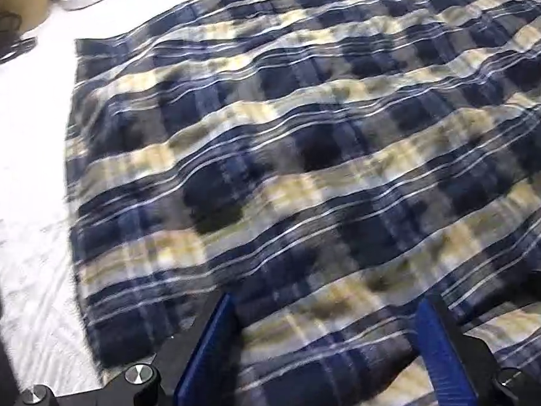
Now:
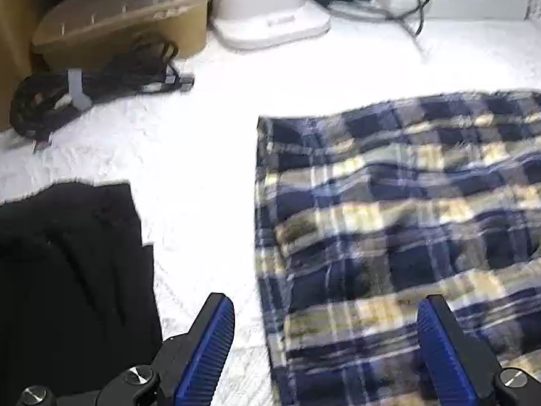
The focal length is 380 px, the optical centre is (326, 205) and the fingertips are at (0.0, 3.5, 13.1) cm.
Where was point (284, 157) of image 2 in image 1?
[91, 64]
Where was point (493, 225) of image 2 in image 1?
[270, 62]
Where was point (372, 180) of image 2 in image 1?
[156, 56]
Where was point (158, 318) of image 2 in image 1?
out of view
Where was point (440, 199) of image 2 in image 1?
[219, 57]
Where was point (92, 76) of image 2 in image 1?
out of view
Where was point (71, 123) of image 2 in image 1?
out of view
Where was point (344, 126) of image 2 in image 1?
[147, 30]
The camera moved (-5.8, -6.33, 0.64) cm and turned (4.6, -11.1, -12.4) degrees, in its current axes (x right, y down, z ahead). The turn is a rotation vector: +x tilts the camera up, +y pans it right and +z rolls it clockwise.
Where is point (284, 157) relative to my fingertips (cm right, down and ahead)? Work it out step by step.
Same point in image 1: (91, 64)
Lens distortion: too large to triangulate
Depth by eye ≈ 20.1 cm
Right of the camera = (x − centre x) × depth / focal length = (284 − 326) × 20.1 / 380 = -2.2 cm
Down from the camera = (y − centre y) × depth / focal length = (157 − 205) × 20.1 / 380 = -2.5 cm
From the fingertips = (right, down, depth) − fingertips = (-2.2, -2.5, 20.1) − (0.0, 3.5, 13.1) = (-2.2, -6.0, 7.0) cm
If I closed now, would that point be between the fingertips? no
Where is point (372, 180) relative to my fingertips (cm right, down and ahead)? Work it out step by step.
Same point in image 1: (156, 56)
Lens distortion: too large to triangulate
Depth by eye ≈ 18.3 cm
Right of the camera = (x − centre x) × depth / focal length = (372 − 326) × 18.3 / 380 = 2.2 cm
Down from the camera = (y − centre y) × depth / focal length = (180 − 205) × 18.3 / 380 = -1.2 cm
From the fingertips = (right, down, depth) − fingertips = (2.2, -1.2, 18.3) − (0.0, 3.5, 13.1) = (2.2, -4.7, 5.2) cm
If I closed now, would that point be between the fingertips? no
